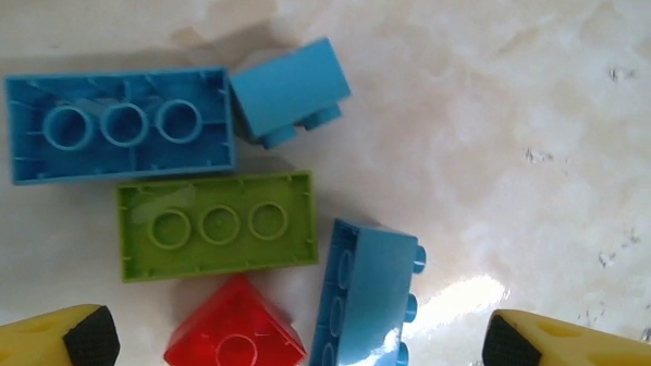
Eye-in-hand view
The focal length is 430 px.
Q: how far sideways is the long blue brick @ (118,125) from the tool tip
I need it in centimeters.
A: left 5.5 centimeters
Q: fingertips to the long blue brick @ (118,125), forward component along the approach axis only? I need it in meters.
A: 0.053 meters
